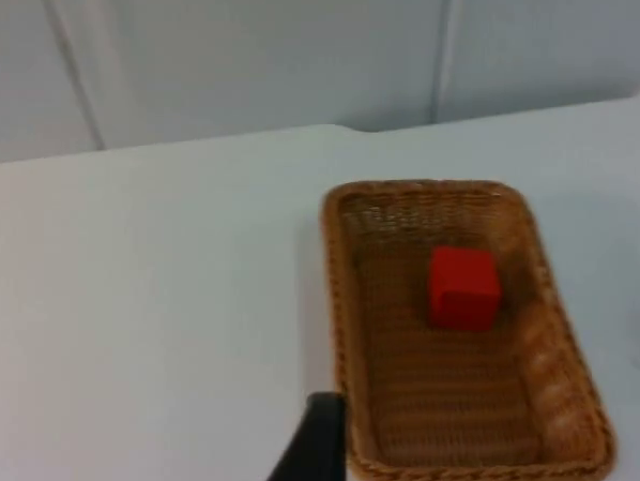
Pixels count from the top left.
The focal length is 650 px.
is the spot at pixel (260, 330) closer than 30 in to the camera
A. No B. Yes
B
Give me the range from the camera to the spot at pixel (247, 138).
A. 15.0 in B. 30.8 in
B
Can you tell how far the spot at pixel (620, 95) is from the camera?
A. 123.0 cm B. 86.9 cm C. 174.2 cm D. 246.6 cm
B
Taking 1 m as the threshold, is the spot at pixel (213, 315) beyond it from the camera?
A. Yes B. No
B
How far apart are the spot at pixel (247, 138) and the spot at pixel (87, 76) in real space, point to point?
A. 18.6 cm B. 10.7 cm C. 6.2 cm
A
